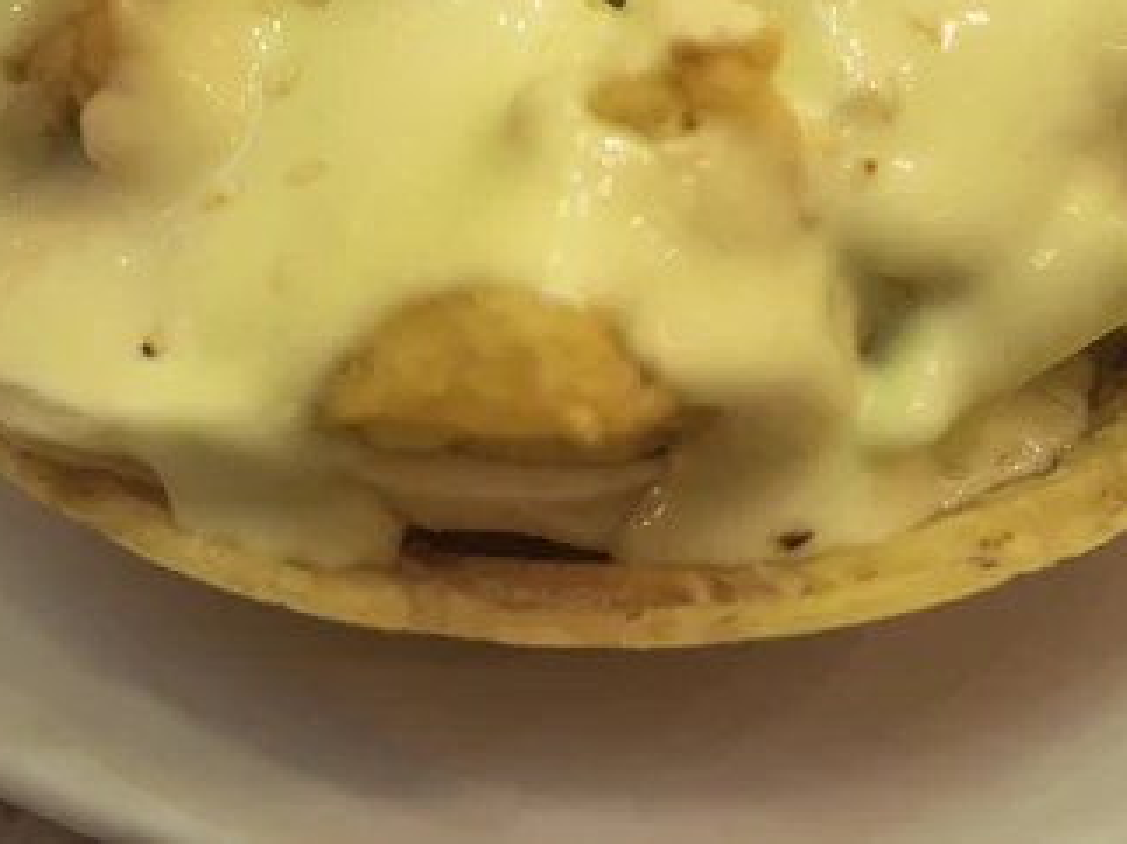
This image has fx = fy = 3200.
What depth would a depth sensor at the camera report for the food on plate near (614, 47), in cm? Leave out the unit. 29.4
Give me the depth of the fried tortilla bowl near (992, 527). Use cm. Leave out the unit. 29.8
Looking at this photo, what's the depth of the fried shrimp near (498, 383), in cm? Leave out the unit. 27.7
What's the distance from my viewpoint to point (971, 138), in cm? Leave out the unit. 29.6
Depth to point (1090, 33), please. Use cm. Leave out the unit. 30.3
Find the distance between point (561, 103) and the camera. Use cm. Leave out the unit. 28.7
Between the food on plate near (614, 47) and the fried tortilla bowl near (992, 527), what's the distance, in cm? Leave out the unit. 5.7
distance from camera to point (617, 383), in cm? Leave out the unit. 27.8
